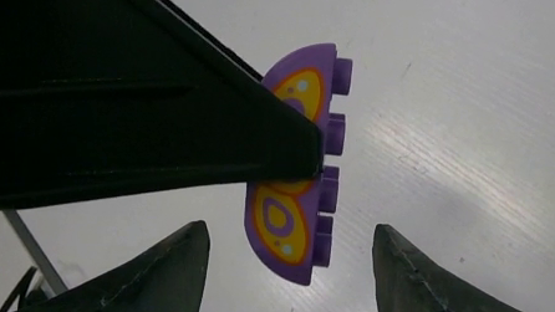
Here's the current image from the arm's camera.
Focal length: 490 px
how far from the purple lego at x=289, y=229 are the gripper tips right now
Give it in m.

Distance from the claw tips to the purple lego at x=289, y=229 is estimated at 0.026 meters.

